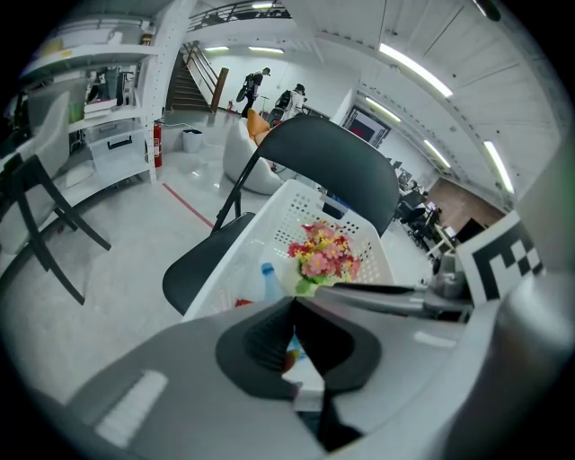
> Out of the point at (256, 119) and the point at (287, 211), which one is the farther away?
The point at (256, 119) sits farther back.
> How far away from the viewer does the point at (280, 167) sit?
Looks like 127.6 cm.
> At what distance from the camera does the point at (324, 196) appear?
It's roughly 31.7 cm from the lens.
> Check whether the distance from the camera to the point at (412, 232) is below 200 cm. (yes/no)
No.
> What distance is the point at (169, 176) from the camera at?
The point at (169, 176) sits about 95.4 cm away.
> If I drew a straight line from the point at (324, 196) to the point at (280, 167), how long would it be?
It comes to 111.6 cm.
